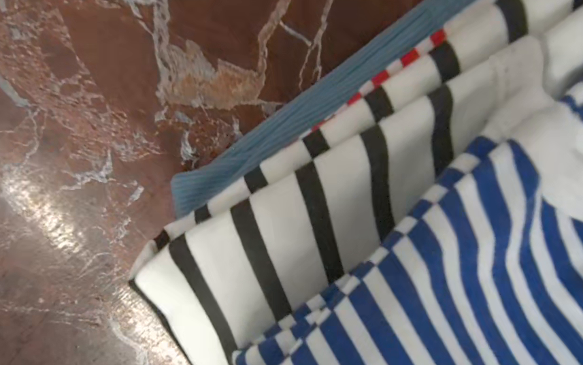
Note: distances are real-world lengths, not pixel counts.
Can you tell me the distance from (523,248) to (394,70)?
2.17 inches

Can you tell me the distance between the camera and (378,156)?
11.8 cm

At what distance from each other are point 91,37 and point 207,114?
4.4 cm

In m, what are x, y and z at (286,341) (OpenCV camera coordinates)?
(-0.002, 0.038, 0.113)

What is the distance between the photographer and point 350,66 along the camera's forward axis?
162 mm

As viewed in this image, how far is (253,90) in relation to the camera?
0.529 ft

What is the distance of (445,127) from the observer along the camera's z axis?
4.75 inches

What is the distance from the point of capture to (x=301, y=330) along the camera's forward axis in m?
0.114

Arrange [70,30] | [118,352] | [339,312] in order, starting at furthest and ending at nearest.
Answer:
[118,352] > [70,30] > [339,312]

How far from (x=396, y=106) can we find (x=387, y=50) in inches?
1.68

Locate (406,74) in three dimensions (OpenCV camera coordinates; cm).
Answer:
(2.8, -2.5, 12.1)

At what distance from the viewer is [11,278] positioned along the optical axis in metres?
0.159

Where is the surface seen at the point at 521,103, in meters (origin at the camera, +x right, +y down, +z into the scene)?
(0.056, -0.017, 0.121)

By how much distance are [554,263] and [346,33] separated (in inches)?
3.60

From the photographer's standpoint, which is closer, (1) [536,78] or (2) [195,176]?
(1) [536,78]

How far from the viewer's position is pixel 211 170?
16.2cm

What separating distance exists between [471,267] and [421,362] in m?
0.025

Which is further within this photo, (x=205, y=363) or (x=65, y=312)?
(x=65, y=312)

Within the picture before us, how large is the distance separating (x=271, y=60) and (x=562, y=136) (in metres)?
0.088

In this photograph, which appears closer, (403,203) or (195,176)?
(403,203)

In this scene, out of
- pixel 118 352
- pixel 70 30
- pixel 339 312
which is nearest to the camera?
pixel 339 312

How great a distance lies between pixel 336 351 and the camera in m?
0.105

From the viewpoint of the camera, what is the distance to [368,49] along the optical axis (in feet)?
0.533
